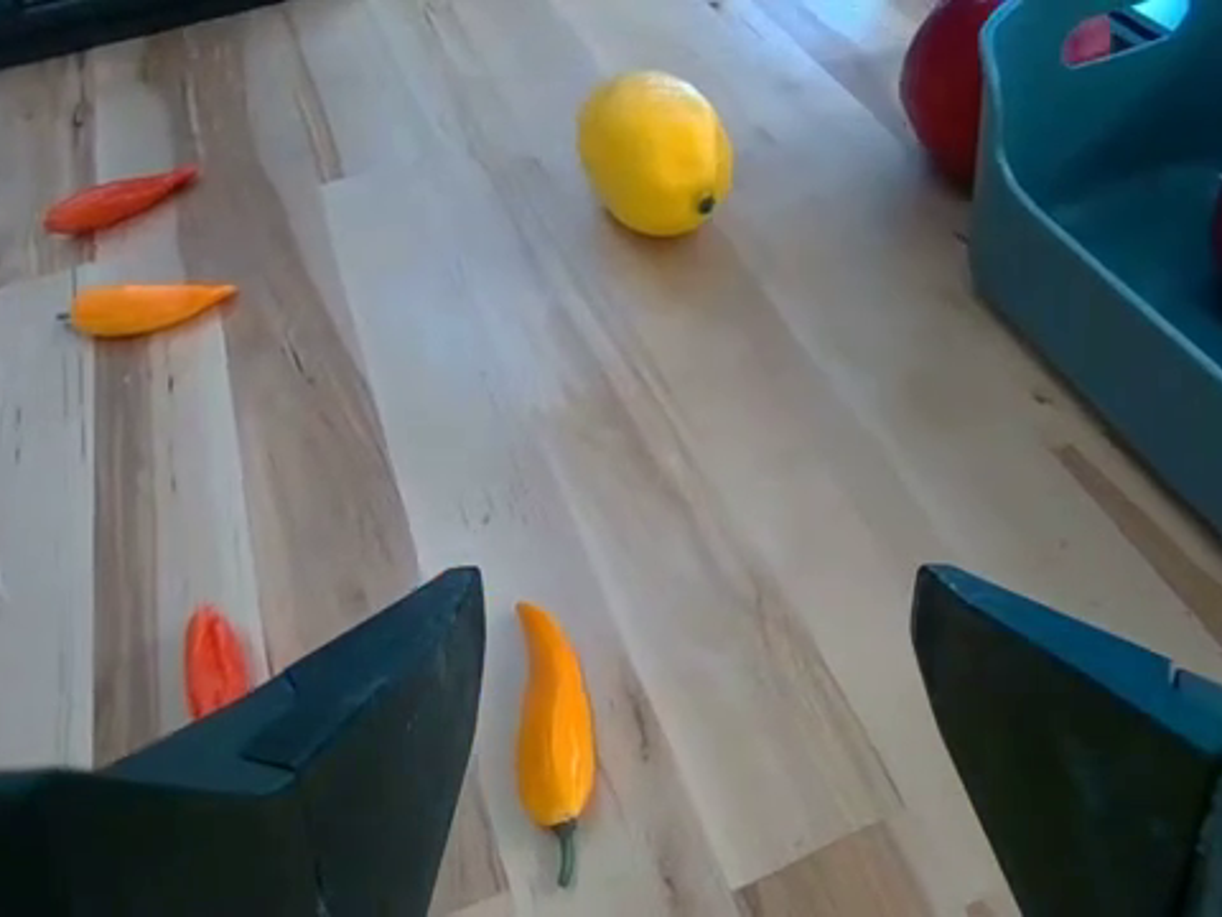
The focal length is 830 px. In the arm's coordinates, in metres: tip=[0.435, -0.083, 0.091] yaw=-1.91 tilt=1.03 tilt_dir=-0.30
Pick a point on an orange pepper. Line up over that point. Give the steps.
Orange pepper: at (551, 729)
Spot straight below the gripper: (712, 810)
Gap right in the picture: about -0.036 m
Gap up in the picture: about 0.016 m
Picture right, in the arm's axes = (cos(yaw), sin(yaw)) = (cos(-1.91), sin(-1.91)) = (-0.333, -0.943)
Picture up, in the arm's axes = (-sin(yaw), cos(yaw)) = (0.943, -0.333)
Move = gap right * picture right + gap up * picture up = -0.036 * (-0.333, -0.943) + 0.016 * (0.943, -0.333) = (0.027, 0.029) m
Goal = tip + move = (0.435, -0.083) + (0.027, 0.029) = (0.462, -0.054) m
Length of the move = sqrt(0.027^2 + 0.029^2) = 0.040 m
Lined up before moving (within 0.02 m)? 0.040 >= 0.02, so no
